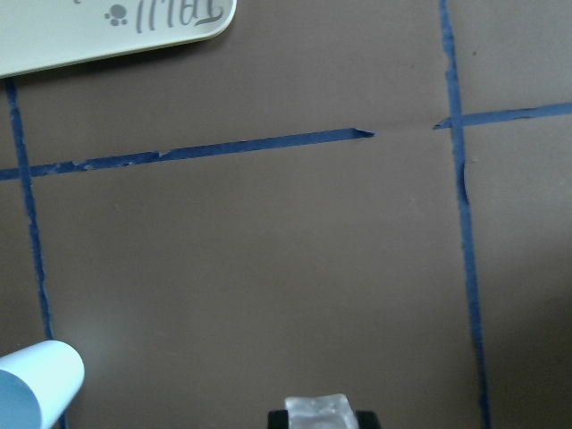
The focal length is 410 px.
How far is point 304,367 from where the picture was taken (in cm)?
38.3

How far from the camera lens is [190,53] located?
0.369 metres

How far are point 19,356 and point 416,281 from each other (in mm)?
342

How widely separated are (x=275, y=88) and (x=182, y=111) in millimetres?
86

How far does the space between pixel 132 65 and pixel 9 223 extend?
18.6 cm

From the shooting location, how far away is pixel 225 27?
358mm

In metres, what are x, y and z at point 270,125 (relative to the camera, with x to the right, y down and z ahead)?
(-0.015, -0.079, 0.371)

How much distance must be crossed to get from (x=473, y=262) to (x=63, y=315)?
0.381 metres

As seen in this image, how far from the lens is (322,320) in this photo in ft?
1.247

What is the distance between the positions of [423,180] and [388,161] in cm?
3.6

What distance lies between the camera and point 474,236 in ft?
1.218

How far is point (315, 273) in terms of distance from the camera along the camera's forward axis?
378 millimetres

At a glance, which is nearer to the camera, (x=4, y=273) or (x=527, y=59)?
(x=527, y=59)

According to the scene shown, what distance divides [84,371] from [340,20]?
0.399 m

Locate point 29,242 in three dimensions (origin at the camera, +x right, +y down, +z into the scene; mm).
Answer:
(-240, 27, 384)

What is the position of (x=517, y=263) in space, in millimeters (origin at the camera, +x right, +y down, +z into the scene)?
(208, 45, 371)

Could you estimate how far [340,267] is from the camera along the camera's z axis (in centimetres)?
37.7

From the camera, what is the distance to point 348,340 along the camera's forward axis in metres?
0.381

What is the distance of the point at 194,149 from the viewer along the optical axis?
0.374 metres

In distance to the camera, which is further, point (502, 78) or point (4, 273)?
point (4, 273)
